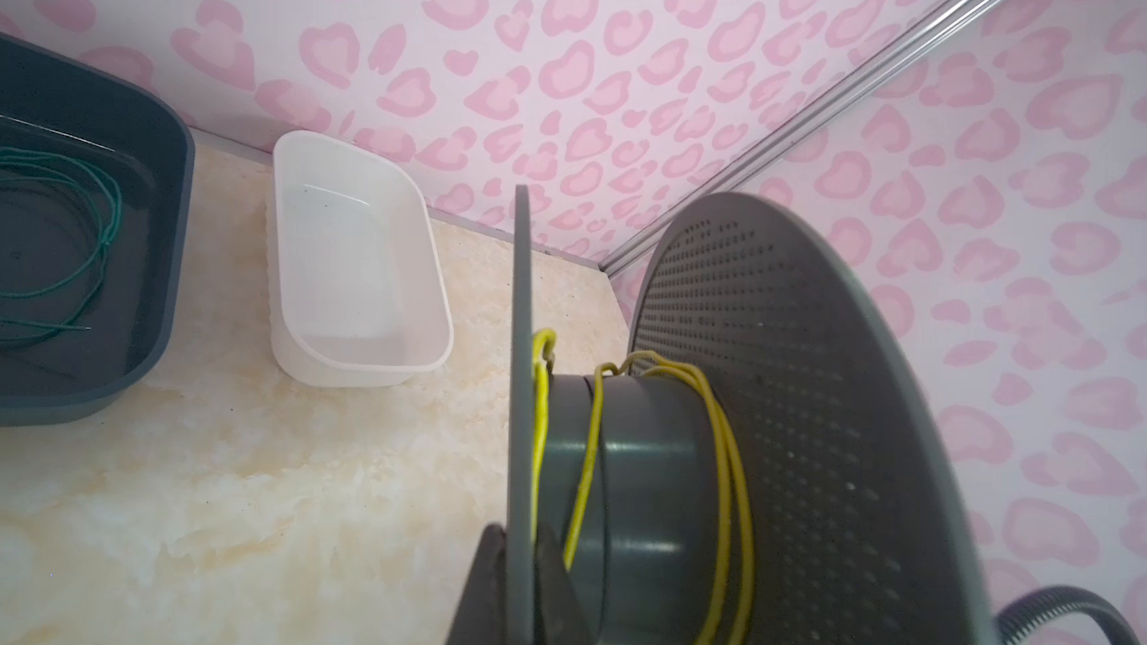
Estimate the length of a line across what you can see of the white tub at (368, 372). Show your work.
Actual span: about 17.1 cm
Opposite edges: (268, 261), (437, 255)
Span in pixels = sqrt((437 - 268)^2 + (261 - 255)^2) = 169 px
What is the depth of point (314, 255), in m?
0.462
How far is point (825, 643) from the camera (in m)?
0.086
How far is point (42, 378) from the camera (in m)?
0.283
